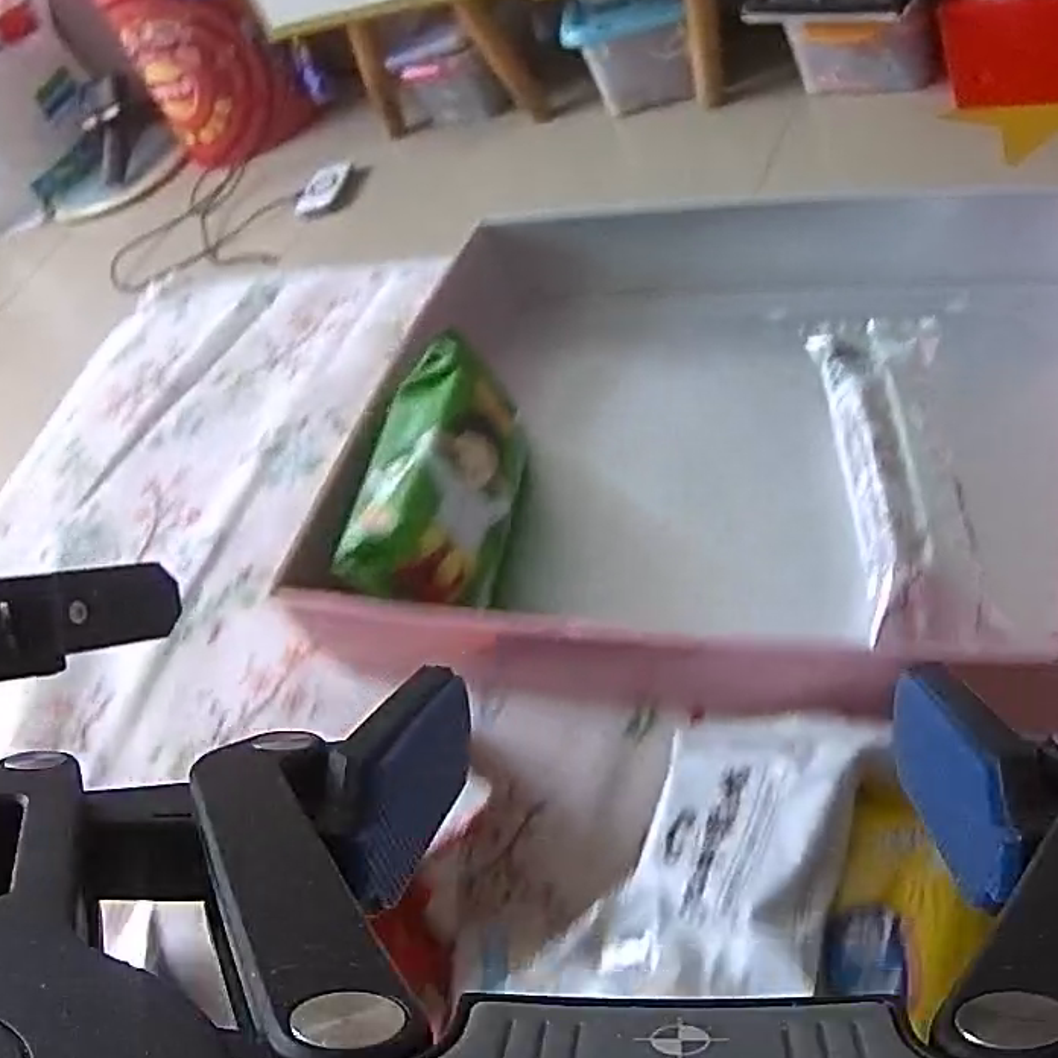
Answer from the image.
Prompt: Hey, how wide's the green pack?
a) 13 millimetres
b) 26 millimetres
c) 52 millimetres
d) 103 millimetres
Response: c

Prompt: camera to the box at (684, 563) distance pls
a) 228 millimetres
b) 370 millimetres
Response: b

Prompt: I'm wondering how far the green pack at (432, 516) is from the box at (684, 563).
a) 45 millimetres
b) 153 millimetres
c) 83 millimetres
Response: c

